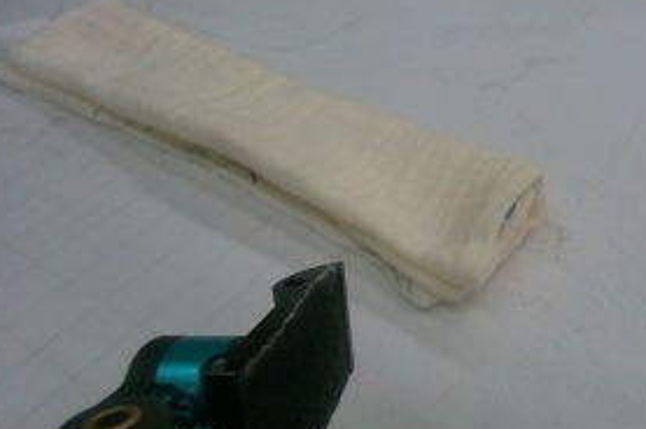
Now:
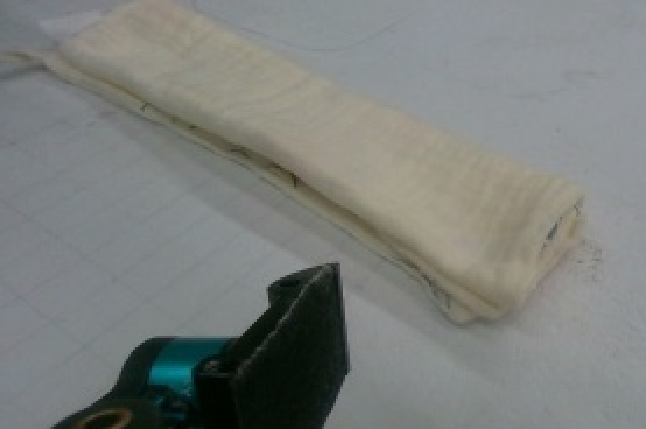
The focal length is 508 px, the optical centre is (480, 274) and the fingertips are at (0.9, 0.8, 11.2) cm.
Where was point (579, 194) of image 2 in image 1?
[537, 174]
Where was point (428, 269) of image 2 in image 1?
[388, 255]
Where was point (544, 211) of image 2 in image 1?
[502, 191]
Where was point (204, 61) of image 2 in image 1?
[157, 63]
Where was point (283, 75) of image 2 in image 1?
[239, 73]
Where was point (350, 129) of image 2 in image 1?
[308, 122]
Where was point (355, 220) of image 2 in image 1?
[316, 213]
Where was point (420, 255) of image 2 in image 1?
[380, 242]
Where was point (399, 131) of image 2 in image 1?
[358, 122]
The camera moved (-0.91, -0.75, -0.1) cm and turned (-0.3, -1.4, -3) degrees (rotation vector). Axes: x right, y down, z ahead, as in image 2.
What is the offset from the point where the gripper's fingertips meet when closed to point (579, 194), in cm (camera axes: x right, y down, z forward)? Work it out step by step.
In image 1: (537, 174)
Lens distortion: small
With the camera's turn undone = (537, 174) rotated by (0.3, 1.4, 3) degrees = (555, 174)
Disparity in x = 555 − 579 = -24 px
Pixels from centre = 555 − 480 = 75 px
Depth = (focal length × move right − pixels from centre × move ahead) ÷ disparity = (508 × (-0.91) − 75 × (-0.1)) ÷ (-24) = (-462.28 − (-7.5)) ÷ (-24) = -454.78 ÷ (-24) = 18.9 cm
Right of the camera = (x − centre x) × depth ÷ focal length = (579 − 480) × 18.9 ÷ 508 = 3.7 cm
Down from the camera = (y − centre y) × depth ÷ focal length = (194 − 274) × 18.9 ÷ 508 = -3.0 cm
From the fingertips = (right, down, depth) − fingertips = (3.7, -3.0, 18.9) − (0.9, 0.8, 11.2) = (2.8, -3.8, 7.7) cm
Would closing now pinch that exact spot? no
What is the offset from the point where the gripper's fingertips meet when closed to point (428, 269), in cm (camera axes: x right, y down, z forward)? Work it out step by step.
In image 1: (388, 255)
Lens distortion: small
With the camera's turn undone = (388, 255) rotated by (0.3, 1.4, 3) degrees = (402, 248)
Disparity in x = 402 − 428 = -26 px
Pixels from centre = 402 − 480 = -78 px
Depth = (focal length × move right − pixels from centre × move ahead) ÷ disparity = (508 × (-0.91) − (-78) × (-0.1)) ÷ (-26) = (-462.28 − 7.8) ÷ (-26) = -470.08 ÷ (-26) = 18.1 cm
Right of the camera = (x − centre x) × depth ÷ focal length = (428 − 480) × 18.1 ÷ 508 = -1.9 cm
Down from the camera = (y − centre y) × depth ÷ focal length = (269 − 274) × 18.1 ÷ 508 = -0.2 cm
From the fingertips = (right, down, depth) − fingertips = (-1.9, -0.2, 18.1) − (0.9, 0.8, 11.2) = (-2.8, -1.0, 6.9) cm
Would closing now pinch that exact spot? no
